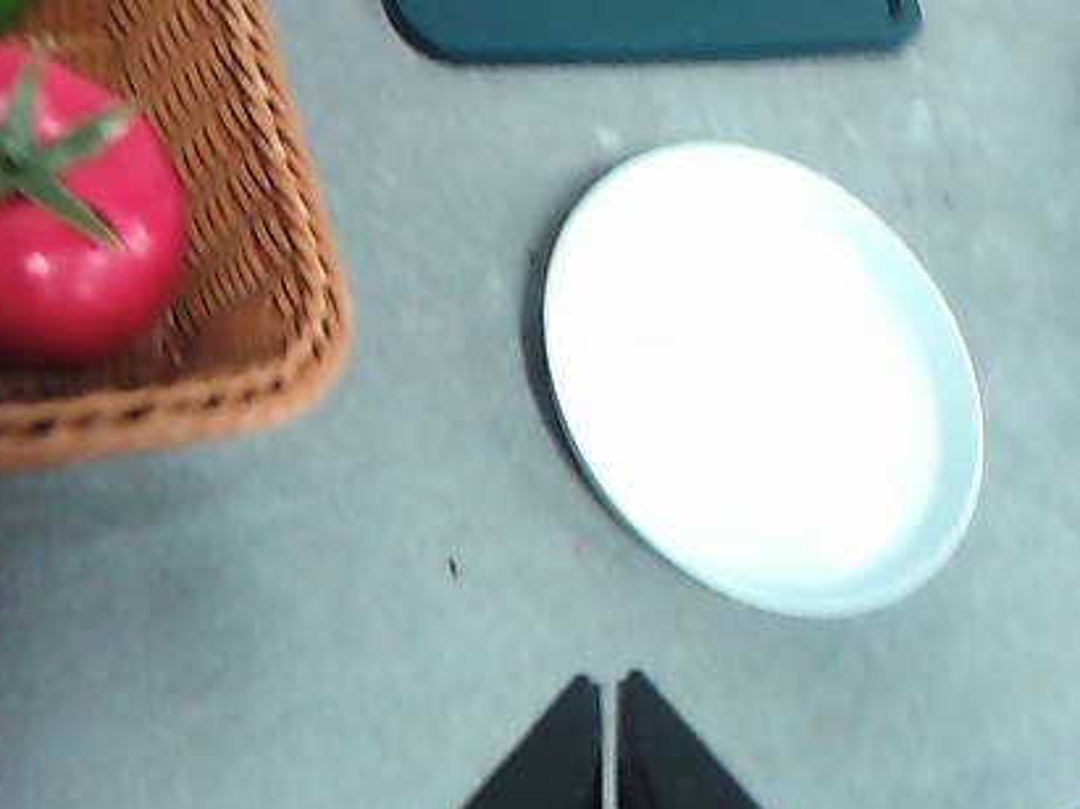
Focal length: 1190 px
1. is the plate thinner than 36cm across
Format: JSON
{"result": true}
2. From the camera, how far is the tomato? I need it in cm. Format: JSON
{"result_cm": 27.7}
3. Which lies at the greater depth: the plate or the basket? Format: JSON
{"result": "plate"}
